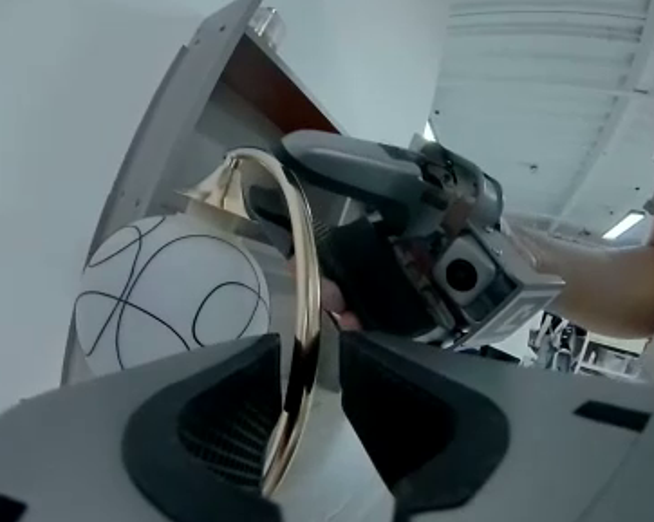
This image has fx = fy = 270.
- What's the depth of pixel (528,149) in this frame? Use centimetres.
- 262.0 centimetres, roughly.
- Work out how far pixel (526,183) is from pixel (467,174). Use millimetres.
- I'd say 4226 millimetres.
